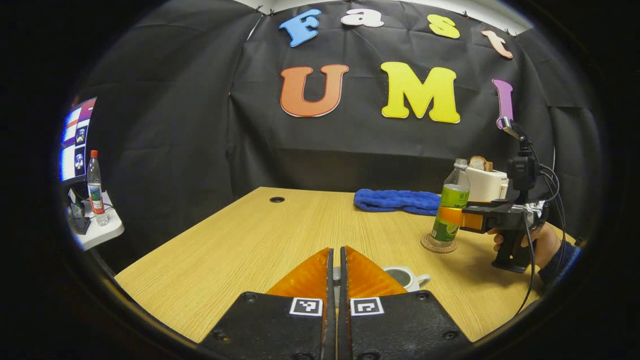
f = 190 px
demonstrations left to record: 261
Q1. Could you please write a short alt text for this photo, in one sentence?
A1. A fisheye view of a wooden table in front of a black curtain decorated with colourful letters.

Q2. Which of the two, the bottle located at (x=455, y=194) or the point located at (x=406, y=277), is further from the camera? Format: JSON
A2. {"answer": "bottle"}

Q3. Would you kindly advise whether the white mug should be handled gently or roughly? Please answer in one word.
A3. Gently

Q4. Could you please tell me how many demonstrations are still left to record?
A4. 261 demonstrations

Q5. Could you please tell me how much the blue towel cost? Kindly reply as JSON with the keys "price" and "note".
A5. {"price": null, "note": "Sorry, the price can't be told from the photo."}

Q6. Is the wooden table located at (x=244, y=245) less than 70 centimetres from the camera? Format: JSON
A6. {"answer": true}

